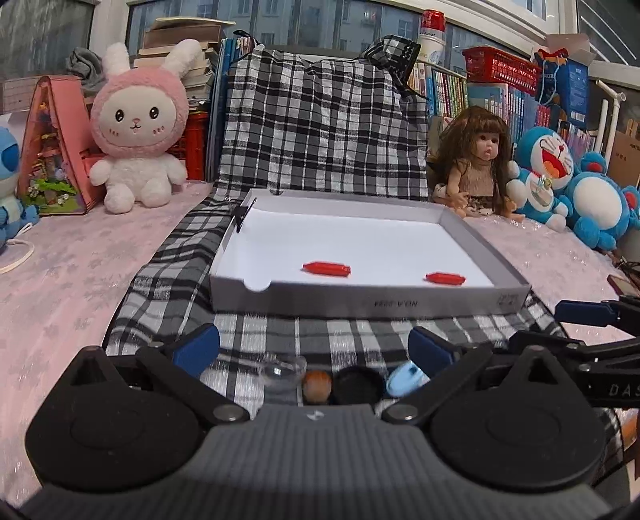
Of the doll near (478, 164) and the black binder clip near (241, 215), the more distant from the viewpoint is the doll.
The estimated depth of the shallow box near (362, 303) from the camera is 9 inches.
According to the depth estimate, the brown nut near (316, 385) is 6 inches from the camera.
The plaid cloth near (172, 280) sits 9 inches from the camera.
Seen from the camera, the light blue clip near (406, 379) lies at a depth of 7 inches.
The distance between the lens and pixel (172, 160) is 18 inches.
